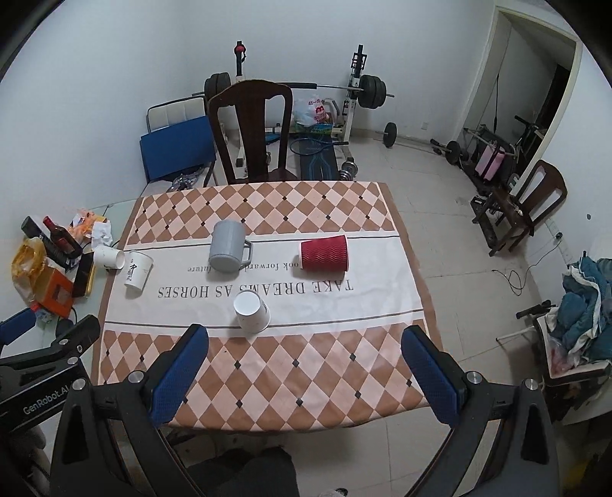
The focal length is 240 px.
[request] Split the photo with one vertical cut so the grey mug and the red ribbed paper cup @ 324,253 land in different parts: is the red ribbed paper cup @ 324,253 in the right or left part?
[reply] right
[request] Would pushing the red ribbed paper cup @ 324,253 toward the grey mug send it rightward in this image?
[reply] no
